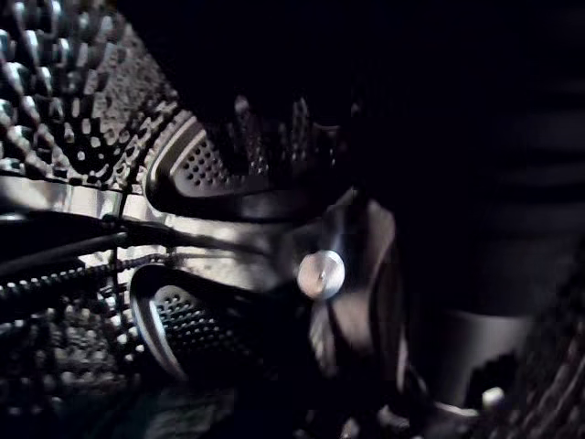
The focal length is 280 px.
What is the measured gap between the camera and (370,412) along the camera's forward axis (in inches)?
8.71

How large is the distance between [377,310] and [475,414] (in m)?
0.075

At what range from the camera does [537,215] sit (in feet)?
0.207

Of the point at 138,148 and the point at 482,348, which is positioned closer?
the point at 482,348

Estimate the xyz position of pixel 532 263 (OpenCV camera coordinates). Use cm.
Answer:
(5.9, 1.0, 7.0)

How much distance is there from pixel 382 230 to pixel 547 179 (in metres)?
0.113

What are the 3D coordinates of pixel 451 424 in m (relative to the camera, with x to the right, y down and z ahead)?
(0.083, 0.110, 0.152)

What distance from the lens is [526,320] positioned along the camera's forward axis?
86mm

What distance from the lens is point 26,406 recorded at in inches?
10.97

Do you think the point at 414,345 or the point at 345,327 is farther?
the point at 345,327

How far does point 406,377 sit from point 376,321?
4.2 centimetres

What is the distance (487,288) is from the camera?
89 millimetres

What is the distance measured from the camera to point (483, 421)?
0.147m

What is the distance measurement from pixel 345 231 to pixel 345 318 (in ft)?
0.235

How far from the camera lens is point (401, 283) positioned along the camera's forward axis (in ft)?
0.350

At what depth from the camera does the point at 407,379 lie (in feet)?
0.524

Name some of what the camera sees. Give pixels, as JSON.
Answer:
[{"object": "perforated steel drum", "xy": [56, 82]}]
